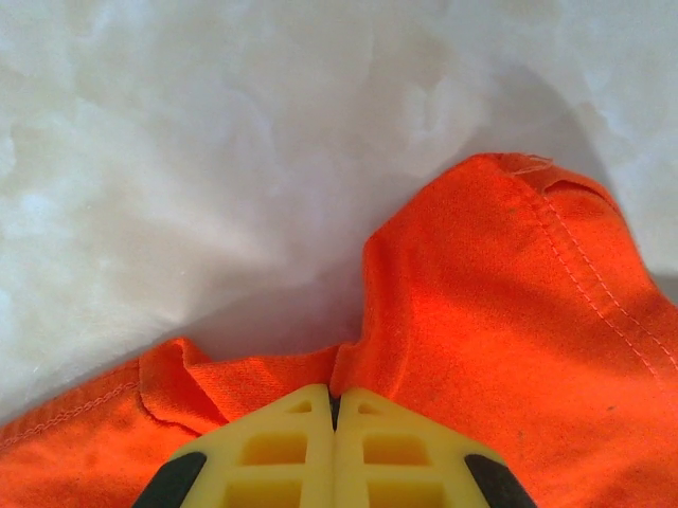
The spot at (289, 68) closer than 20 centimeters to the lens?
Yes
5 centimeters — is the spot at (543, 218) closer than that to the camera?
No
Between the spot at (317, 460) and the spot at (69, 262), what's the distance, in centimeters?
9.5 centimeters
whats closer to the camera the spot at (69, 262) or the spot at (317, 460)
The spot at (317, 460)
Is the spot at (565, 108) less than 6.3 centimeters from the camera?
No
